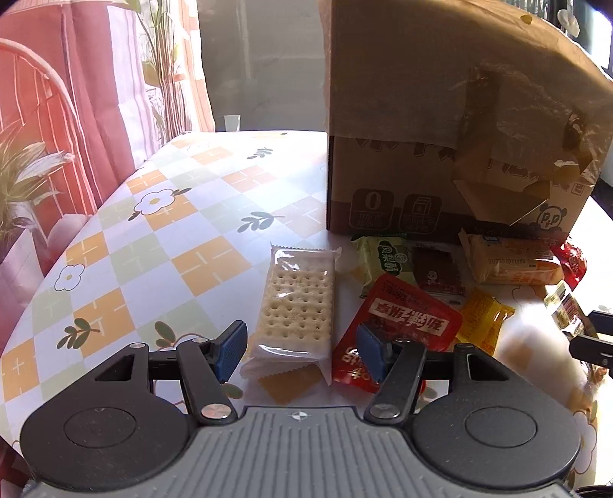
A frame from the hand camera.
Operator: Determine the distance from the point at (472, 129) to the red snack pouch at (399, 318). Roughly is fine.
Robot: around 15 cm
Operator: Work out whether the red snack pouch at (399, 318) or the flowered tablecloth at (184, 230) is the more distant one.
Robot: the flowered tablecloth
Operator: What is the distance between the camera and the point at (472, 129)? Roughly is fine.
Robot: around 17 cm
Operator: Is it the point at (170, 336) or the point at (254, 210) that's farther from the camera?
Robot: the point at (254, 210)
